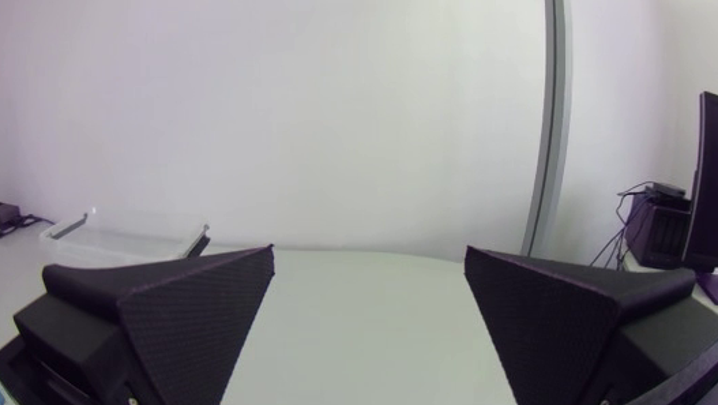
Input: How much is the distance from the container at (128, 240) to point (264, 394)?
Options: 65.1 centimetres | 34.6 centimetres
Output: 65.1 centimetres
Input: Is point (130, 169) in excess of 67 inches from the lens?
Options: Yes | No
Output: No
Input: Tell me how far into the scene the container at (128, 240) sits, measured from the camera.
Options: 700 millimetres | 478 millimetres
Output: 700 millimetres
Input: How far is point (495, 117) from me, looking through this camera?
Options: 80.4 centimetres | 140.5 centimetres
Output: 80.4 centimetres
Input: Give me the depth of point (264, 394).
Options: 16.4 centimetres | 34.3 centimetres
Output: 34.3 centimetres
